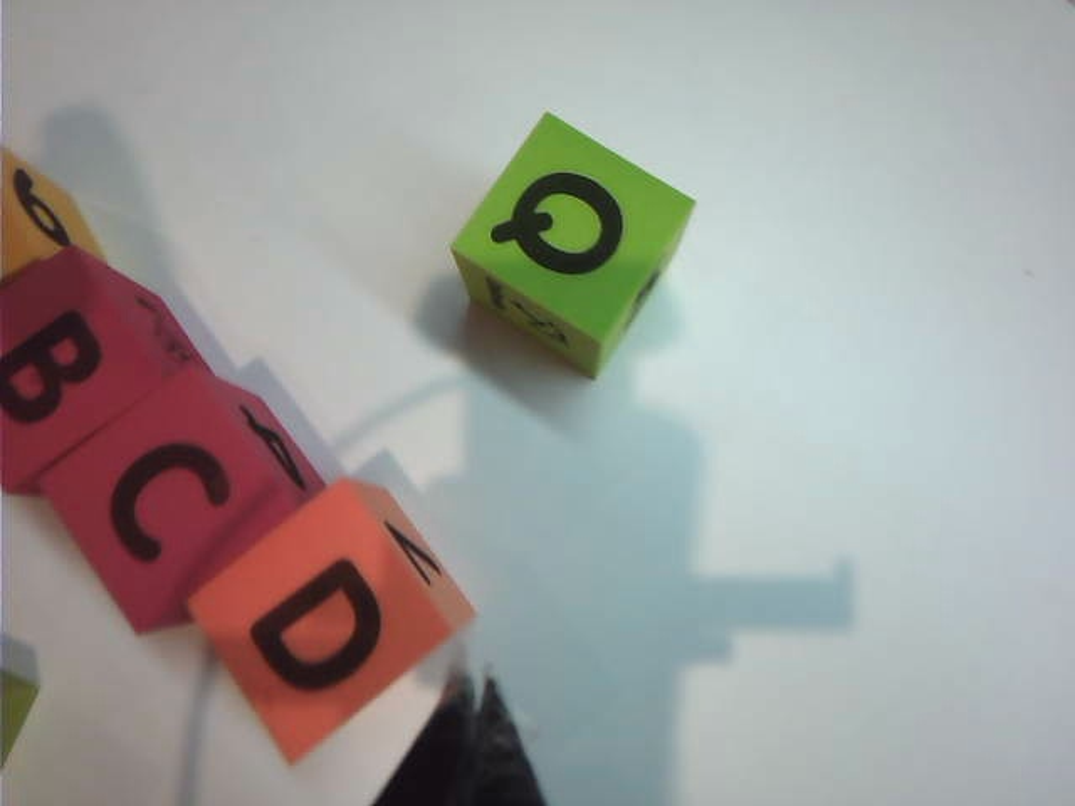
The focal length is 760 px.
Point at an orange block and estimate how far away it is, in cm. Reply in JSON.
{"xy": [341, 600], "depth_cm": 19.7}
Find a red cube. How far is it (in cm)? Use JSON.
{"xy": [91, 340], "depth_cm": 21.2}
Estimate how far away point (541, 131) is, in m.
0.222
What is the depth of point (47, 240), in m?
0.230
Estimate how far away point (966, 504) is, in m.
0.249
